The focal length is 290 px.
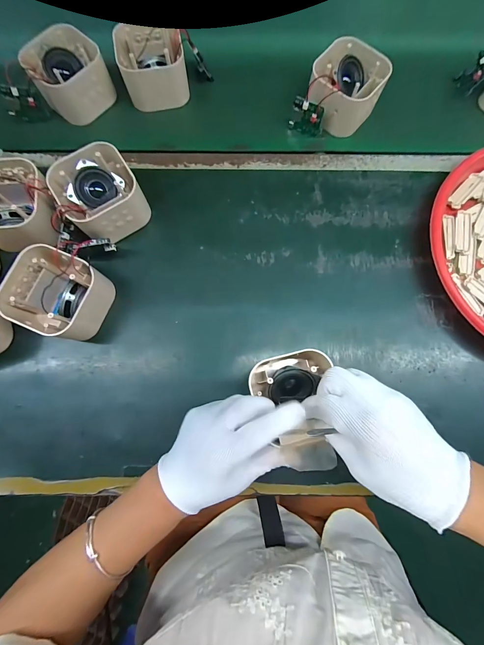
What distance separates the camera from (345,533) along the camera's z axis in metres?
0.38

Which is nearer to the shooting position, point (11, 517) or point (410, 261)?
point (410, 261)

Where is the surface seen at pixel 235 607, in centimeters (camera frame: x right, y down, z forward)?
(-0.5, 19.8, 20.0)

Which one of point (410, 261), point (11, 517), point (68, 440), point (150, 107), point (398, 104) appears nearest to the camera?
point (68, 440)

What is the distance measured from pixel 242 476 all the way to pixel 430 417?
23.5 cm

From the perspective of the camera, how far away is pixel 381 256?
0.38 m

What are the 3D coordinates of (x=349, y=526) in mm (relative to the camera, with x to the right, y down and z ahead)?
(144, 275, 389)

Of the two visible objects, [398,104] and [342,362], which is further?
[398,104]

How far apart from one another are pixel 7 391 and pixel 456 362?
1.754ft

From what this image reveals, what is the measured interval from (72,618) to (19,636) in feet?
0.13

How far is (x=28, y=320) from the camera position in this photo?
335 mm

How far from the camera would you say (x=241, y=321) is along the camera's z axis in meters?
0.36

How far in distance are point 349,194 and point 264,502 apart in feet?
1.38

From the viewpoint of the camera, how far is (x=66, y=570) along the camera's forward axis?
10.44 inches

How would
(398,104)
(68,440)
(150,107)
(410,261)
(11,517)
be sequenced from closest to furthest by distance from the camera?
(68,440) → (410,261) → (150,107) → (398,104) → (11,517)

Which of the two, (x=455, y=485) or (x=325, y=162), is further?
(x=325, y=162)

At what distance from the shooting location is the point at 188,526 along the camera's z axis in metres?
0.45

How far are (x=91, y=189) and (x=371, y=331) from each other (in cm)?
38.8

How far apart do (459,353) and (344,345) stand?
5.54 inches

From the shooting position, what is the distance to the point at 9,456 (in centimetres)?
32.9

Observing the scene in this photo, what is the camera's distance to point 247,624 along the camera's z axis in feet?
0.63

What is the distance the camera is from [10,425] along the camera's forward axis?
1.097 feet

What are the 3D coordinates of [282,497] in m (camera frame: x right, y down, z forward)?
(0.066, 0.281, 0.463)
